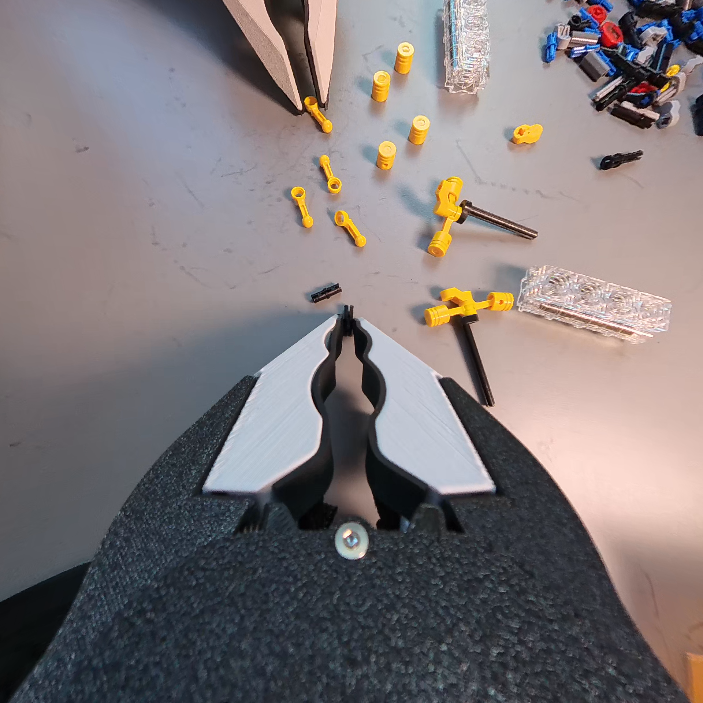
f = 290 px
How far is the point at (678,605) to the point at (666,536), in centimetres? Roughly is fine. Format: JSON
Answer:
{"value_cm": 3}
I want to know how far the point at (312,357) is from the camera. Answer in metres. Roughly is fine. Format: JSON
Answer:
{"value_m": 0.10}
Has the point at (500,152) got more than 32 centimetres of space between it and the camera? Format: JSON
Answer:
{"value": false}
